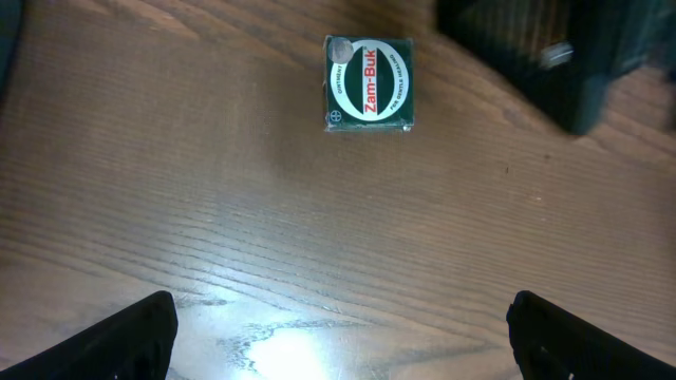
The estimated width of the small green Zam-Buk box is sixty-three millimetres.
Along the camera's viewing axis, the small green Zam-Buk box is two hundred thirty-nine millimetres out.
